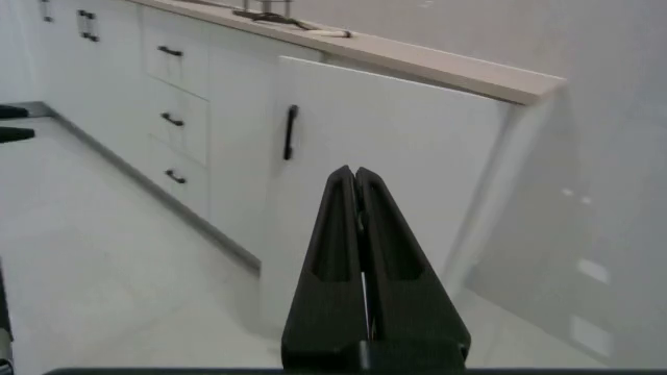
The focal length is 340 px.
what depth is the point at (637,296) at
The camera is 100.1 centimetres from the point at (637,296).

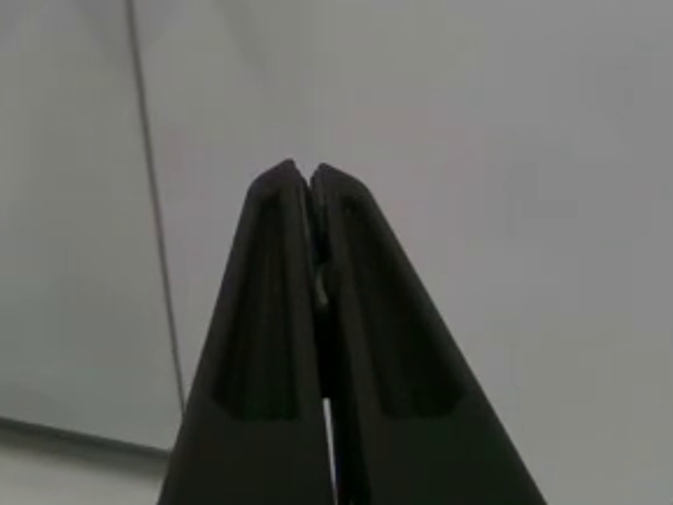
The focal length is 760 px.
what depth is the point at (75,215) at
The camera is 46.7 centimetres from the point at (75,215).

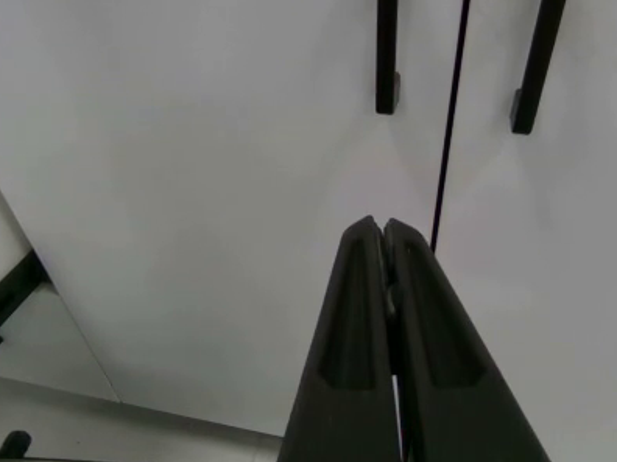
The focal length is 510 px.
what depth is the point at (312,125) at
The camera is 32.9 centimetres from the point at (312,125).

